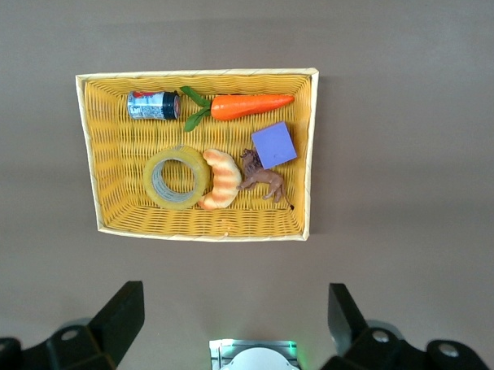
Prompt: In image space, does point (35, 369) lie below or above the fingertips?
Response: below

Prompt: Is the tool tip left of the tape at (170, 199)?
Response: no

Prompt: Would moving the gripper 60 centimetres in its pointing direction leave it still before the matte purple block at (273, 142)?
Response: no

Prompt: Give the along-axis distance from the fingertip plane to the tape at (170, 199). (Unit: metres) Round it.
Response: 0.41

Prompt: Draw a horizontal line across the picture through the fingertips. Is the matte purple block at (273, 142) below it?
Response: no

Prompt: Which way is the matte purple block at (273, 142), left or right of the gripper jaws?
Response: right

